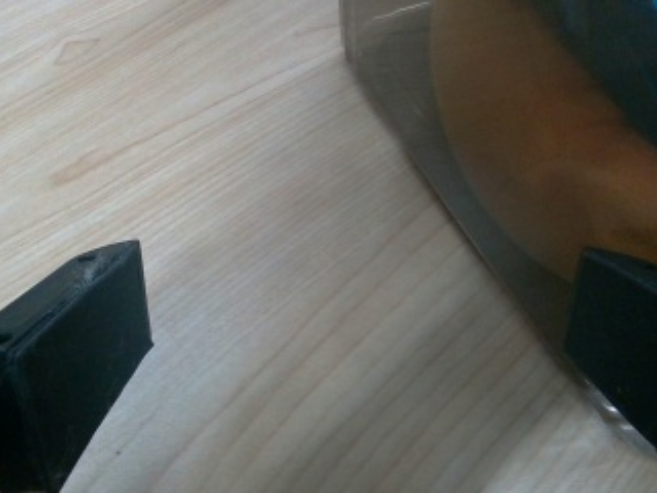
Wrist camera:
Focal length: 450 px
**depth from camera for point (350, 325)
Roughly is fine.**
14 centimeters

**How much distance separates the camera from point (173, 337)? Roughly is fine.**
14 centimeters

**From where the camera stands, is point (239, 235) or point (317, 401) closer?**
point (317, 401)

**Tell me the distance between the camera and point (185, 38). Roughly is fine.**
19 centimeters

